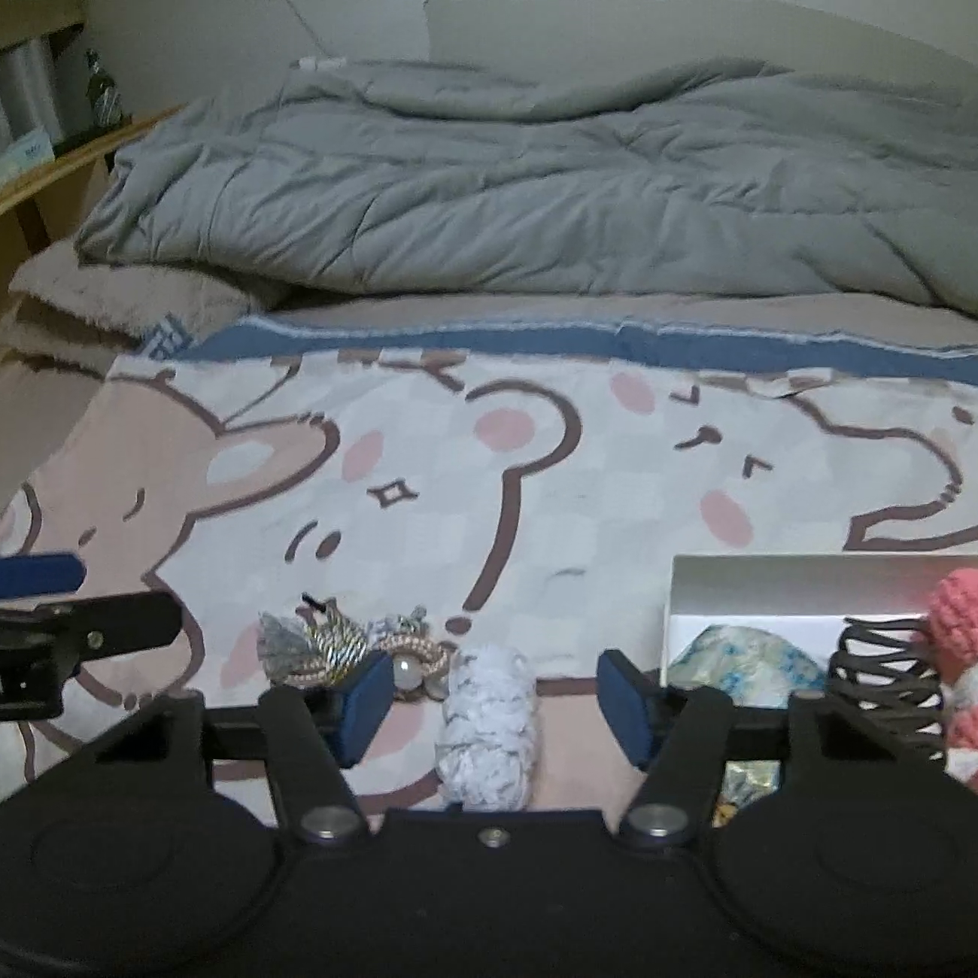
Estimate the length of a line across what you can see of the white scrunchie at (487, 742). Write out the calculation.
True span ~ 4.0 cm
Edge pixels: (441, 725), (537, 729)
Apparent span = sqrt((537 - 441)**2 + (729 - 725)**2) = 96 px
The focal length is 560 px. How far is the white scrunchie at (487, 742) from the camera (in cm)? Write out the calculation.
Depth = focal length * true span / apparent span = 560 * 4.0 / 96 = 23.3 cm
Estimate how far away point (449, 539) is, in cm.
33.5
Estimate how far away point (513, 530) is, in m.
0.334
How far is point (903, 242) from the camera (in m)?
0.465
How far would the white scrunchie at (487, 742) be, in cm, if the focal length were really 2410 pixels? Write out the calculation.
Depth = focal length * true span / apparent span = 2410 * 4.0 / 96 = 100.4 cm
